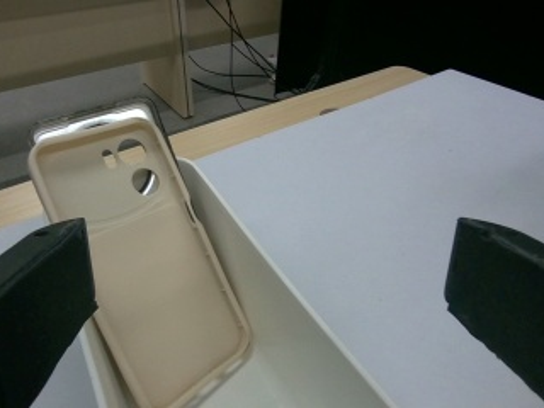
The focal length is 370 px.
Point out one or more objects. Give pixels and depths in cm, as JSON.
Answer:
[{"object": "beige phone case", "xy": [152, 281], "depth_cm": 21.9}]

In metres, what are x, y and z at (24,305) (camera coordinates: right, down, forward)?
(-0.045, 0.018, 0.062)

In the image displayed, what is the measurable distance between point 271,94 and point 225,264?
1.887m

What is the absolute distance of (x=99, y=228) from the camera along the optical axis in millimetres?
208

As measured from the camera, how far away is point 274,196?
0.371 m

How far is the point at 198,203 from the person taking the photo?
0.246 meters

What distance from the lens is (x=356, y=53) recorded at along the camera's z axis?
4.802 feet

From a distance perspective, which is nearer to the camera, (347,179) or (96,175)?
(96,175)

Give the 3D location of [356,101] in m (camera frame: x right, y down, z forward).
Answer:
(0.131, -0.162, 0.592)

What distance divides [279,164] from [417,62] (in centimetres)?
106.1

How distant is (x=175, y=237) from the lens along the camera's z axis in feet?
0.763

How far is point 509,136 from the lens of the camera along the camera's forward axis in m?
0.481

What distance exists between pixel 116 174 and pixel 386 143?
34.0 cm

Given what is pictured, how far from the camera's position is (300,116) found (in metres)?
0.545

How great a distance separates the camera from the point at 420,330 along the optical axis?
268mm

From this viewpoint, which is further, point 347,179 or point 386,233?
point 347,179

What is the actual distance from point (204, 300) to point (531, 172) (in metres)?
0.389

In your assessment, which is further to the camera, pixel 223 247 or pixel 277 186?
pixel 277 186
